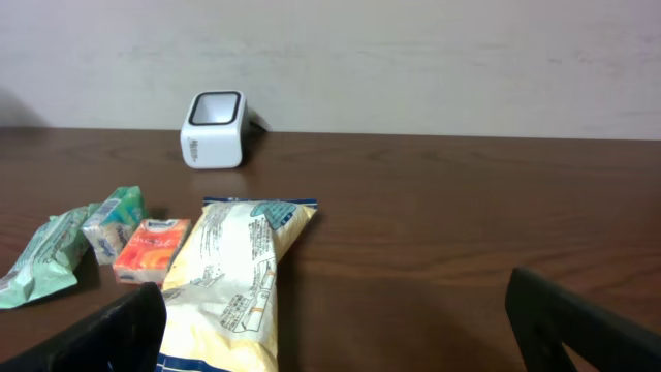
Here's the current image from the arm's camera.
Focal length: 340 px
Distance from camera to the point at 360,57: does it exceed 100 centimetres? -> no
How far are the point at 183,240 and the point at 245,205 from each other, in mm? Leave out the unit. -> 73
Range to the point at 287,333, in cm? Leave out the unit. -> 27.1
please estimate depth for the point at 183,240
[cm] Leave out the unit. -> 33.1
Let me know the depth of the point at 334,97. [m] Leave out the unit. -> 0.585
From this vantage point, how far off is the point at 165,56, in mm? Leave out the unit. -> 578
